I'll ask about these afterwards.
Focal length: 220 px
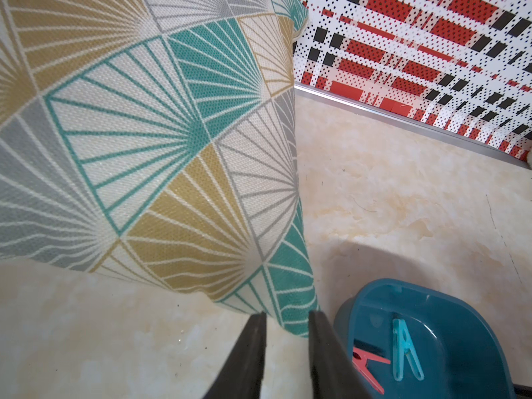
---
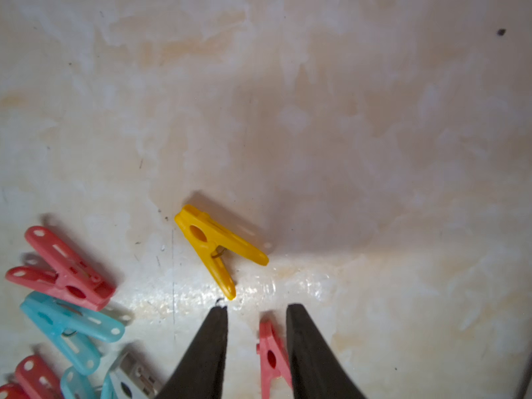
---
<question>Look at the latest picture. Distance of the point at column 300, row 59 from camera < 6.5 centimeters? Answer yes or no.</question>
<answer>no</answer>
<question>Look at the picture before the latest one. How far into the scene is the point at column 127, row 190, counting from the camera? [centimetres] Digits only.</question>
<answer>12.7</answer>
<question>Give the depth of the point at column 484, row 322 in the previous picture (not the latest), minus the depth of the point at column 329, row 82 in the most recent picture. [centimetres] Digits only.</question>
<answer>8.7</answer>
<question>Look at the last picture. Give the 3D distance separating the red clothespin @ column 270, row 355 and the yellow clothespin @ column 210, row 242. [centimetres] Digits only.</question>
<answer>7.6</answer>
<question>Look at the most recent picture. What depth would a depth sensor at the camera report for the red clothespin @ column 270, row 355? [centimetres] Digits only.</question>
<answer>13.6</answer>
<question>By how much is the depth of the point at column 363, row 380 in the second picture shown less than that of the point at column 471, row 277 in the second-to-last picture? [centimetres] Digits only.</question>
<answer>15.5</answer>
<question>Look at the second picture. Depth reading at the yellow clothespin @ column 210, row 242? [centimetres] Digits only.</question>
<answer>12.1</answer>
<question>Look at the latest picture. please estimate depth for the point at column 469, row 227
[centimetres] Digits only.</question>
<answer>14.4</answer>
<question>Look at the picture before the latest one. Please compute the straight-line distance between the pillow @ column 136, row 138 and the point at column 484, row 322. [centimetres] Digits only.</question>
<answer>34.3</answer>
